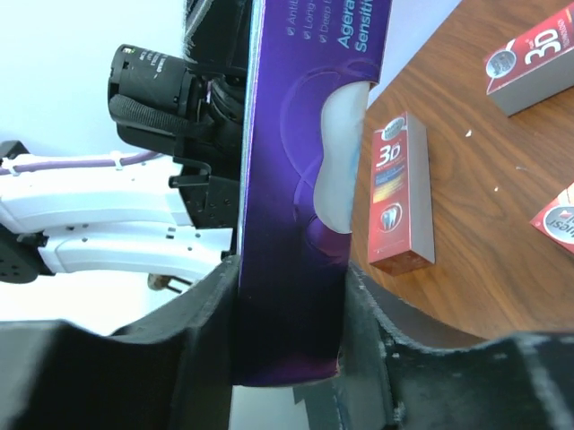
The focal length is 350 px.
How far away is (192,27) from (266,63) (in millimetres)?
64

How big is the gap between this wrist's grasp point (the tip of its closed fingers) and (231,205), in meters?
0.161

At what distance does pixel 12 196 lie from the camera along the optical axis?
310 millimetres

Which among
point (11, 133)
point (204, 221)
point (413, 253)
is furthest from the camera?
point (11, 133)

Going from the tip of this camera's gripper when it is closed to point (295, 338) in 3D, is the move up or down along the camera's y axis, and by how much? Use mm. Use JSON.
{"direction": "down", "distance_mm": 19}

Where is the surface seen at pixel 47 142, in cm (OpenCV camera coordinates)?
(-37.9, -11.9, 53.5)

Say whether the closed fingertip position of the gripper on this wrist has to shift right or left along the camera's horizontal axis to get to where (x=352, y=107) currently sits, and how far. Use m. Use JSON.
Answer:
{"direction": "right", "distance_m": 0.019}

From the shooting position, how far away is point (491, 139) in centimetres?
36.5

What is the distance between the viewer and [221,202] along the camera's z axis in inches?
11.70

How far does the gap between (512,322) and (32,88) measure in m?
0.644

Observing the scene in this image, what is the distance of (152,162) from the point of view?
310 millimetres

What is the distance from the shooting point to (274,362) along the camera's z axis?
0.111m

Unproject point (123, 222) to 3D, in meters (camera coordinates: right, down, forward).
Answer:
(-0.164, 0.002, 0.338)

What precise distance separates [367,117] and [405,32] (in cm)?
14.5

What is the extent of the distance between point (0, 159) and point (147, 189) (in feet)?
0.511

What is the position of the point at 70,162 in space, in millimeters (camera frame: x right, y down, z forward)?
(-206, -53, 322)

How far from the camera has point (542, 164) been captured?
0.309m

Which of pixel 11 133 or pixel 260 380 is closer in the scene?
pixel 260 380

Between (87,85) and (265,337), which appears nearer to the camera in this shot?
(265,337)

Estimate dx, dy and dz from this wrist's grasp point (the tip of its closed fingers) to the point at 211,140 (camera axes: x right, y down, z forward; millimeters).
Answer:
(-63, -80, 122)

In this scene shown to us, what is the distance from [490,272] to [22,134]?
2.116 ft

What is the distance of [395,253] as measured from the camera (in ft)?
1.153

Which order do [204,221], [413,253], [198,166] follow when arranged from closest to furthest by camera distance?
[198,166] < [204,221] < [413,253]

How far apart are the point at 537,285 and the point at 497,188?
10.4 centimetres

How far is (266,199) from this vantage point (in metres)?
0.105

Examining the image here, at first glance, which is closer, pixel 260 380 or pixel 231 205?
pixel 260 380

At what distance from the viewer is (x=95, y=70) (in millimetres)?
501
